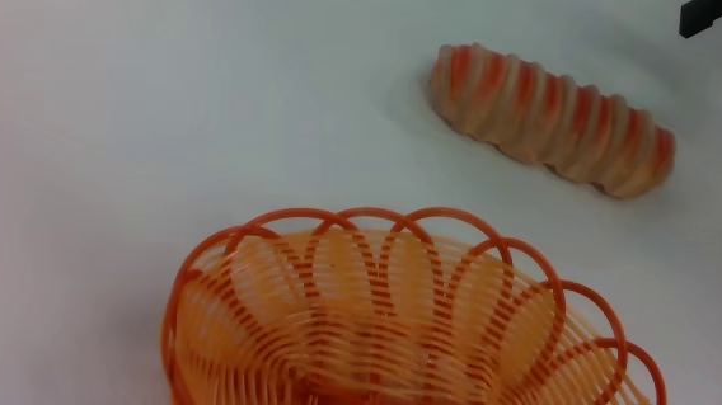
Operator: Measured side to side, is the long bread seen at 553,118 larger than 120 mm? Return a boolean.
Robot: false
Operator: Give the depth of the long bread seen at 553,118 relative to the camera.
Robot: roughly 40.9 cm
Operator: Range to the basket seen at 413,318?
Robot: roughly 31.5 cm
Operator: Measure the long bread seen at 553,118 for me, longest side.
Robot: roughly 13.6 cm
